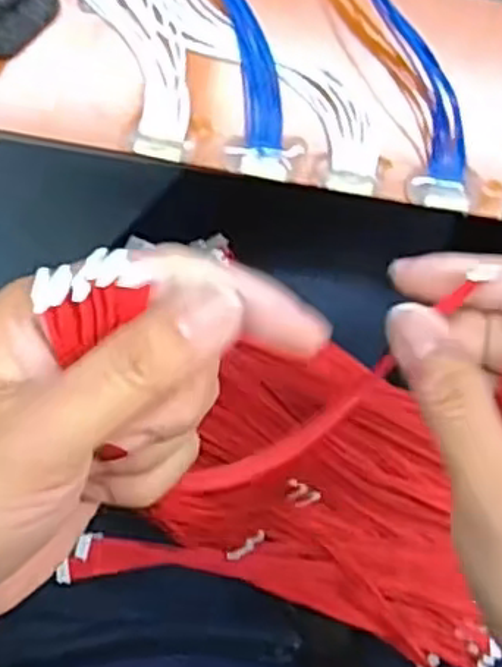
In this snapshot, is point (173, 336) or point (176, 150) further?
point (176, 150)

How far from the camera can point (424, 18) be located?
283mm

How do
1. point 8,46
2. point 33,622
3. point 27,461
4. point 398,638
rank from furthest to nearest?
point 398,638, point 33,622, point 8,46, point 27,461

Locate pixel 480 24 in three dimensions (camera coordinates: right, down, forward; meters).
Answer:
(0.078, -0.105, 0.277)

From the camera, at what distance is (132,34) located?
0.260m

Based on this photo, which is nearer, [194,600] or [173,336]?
[173,336]

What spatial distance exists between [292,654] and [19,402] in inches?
9.36

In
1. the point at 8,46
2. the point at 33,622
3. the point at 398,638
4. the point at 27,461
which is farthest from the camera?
the point at 398,638

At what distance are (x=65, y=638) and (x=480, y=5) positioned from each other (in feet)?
1.030

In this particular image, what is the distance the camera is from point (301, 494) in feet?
1.315

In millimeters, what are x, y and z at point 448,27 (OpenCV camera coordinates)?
(68, -106, 281)

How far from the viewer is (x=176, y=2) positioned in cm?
25.8

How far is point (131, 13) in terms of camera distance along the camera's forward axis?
26.0cm

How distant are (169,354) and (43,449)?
4.0cm

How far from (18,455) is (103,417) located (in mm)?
23

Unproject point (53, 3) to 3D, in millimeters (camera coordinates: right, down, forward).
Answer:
(-63, -104, 257)

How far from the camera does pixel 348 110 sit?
0.874ft

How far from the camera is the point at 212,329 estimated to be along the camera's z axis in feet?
0.746

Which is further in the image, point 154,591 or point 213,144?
point 154,591

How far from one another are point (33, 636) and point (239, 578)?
9.4cm

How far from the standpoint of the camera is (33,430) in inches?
8.66

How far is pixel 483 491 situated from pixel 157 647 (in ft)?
0.688

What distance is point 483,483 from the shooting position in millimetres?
251
